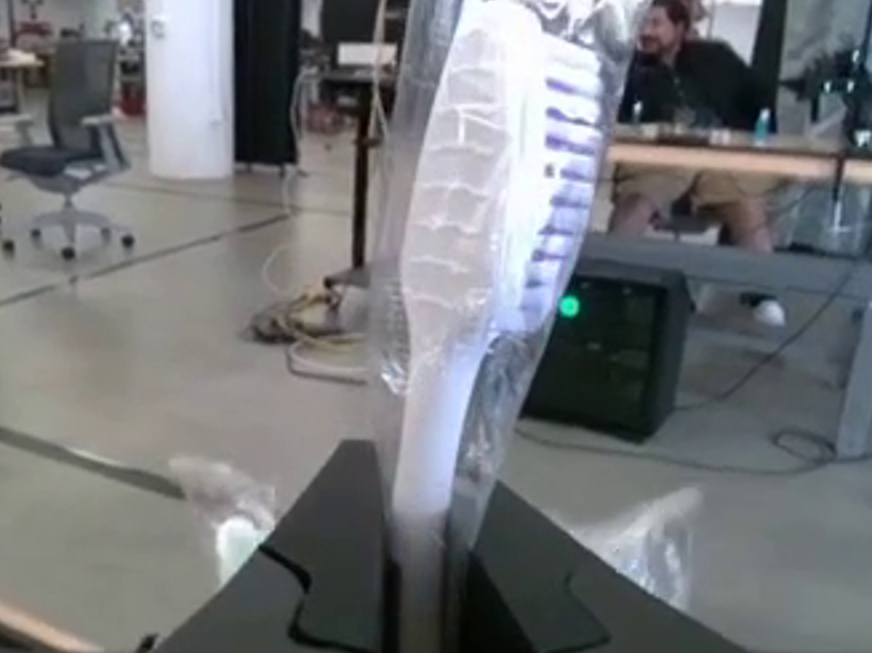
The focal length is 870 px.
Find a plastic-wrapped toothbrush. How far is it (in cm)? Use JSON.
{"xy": [510, 158], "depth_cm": 8.1}
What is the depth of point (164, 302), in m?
3.829
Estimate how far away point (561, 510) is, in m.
2.213
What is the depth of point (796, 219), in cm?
260.2
